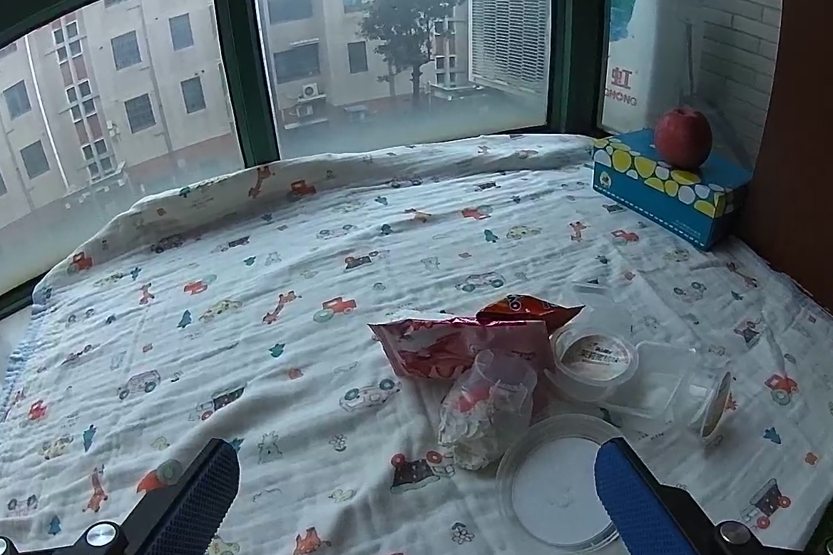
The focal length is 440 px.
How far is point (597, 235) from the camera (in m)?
0.527
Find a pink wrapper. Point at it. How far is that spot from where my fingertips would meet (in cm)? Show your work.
Where the fingertips would meet: pixel (412, 433), depth ≈ 13.1 cm
Pink wrapper: pixel (419, 347), depth ≈ 32.0 cm
Ahead = object depth − fingertip depth = 32.0 − 13.1 = 18.9 cm
Right of the fingertips ≈ 0.5 cm
Down from the fingertips ≈ -1.4 cm
Distance = √(ahead² + right² + down²) = √(18.9² + 0.5² + (-1.4)²) = 19.0 cm
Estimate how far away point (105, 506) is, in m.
0.271
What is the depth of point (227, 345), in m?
0.413
